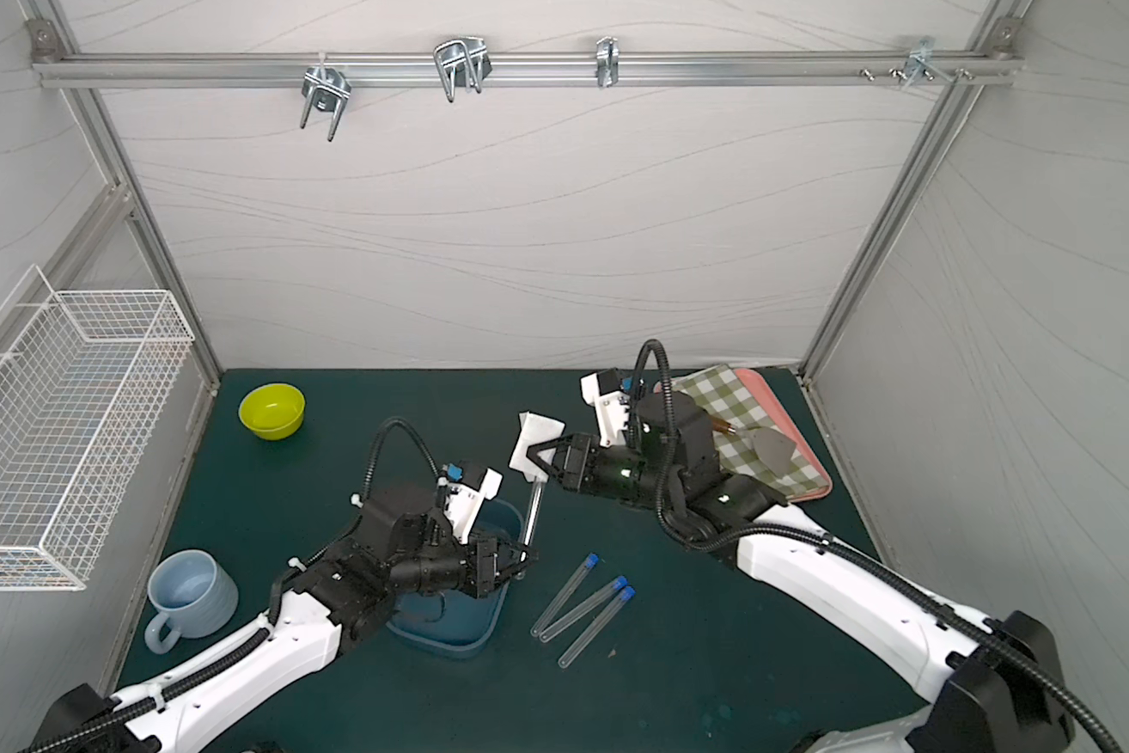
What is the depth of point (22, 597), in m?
0.75
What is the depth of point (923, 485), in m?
0.80
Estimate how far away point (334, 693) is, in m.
0.85
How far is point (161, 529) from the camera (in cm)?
106.3
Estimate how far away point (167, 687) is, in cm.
45.1
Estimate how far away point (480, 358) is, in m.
1.24
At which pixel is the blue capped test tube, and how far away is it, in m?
(593, 561), 0.968 m
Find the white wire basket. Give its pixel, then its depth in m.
(1, 483), 0.680 m
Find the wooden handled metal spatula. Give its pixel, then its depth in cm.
(777, 447), 110.4 cm
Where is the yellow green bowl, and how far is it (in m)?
(271, 412), 1.139 m
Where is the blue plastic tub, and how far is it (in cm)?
(448, 625), 90.2 cm
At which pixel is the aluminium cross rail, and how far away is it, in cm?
(330, 73), 78.9 cm
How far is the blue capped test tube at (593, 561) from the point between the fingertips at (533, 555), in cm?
24.4
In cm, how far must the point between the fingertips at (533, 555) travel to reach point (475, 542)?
11.2
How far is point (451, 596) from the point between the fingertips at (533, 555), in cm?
11.6
